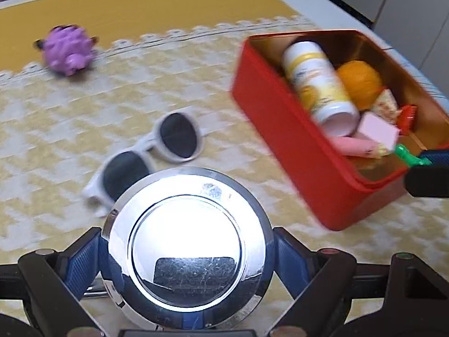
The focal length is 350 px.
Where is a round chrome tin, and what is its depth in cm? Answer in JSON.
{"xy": [191, 255], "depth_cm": 13.1}
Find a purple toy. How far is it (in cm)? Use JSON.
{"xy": [68, 51], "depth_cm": 31.3}
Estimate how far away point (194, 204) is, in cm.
14.0
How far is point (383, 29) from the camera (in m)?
1.850
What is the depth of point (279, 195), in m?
0.277
